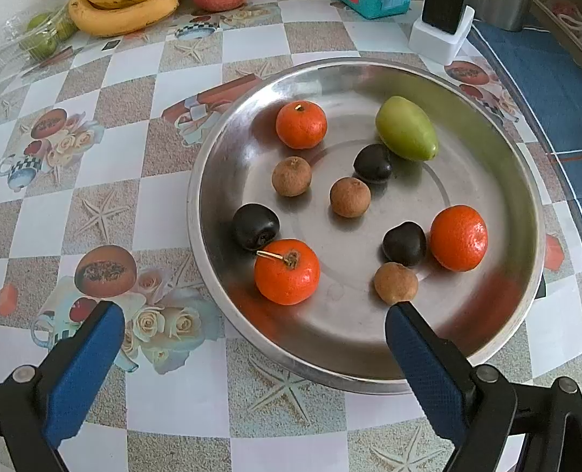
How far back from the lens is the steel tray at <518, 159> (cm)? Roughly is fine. 19 cm
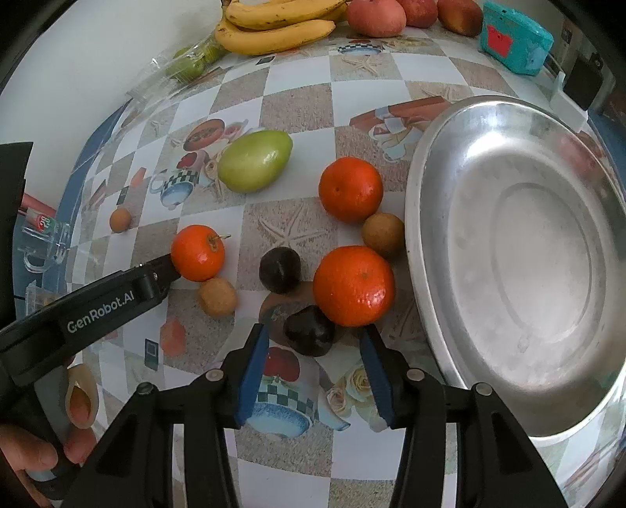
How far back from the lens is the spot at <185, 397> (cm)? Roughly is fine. 6 cm
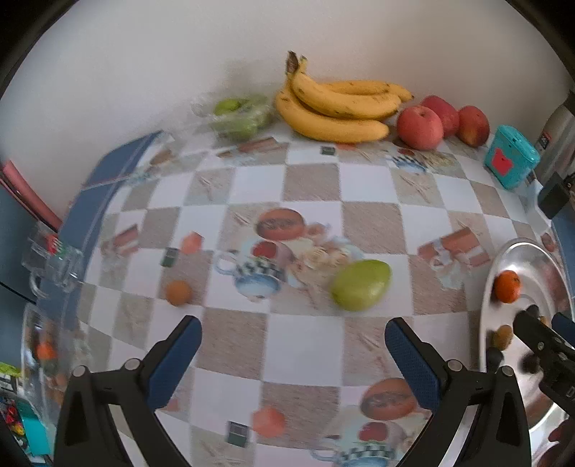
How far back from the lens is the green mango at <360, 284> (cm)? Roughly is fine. 16 cm
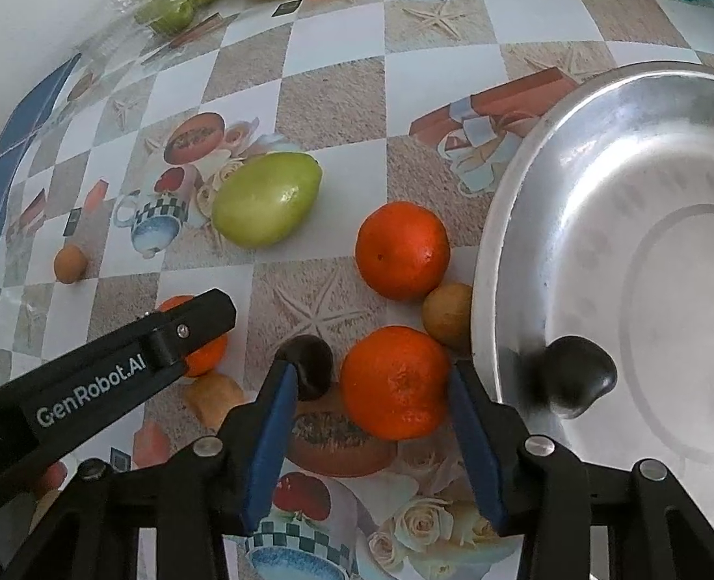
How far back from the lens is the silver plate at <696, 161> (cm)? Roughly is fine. 13 cm
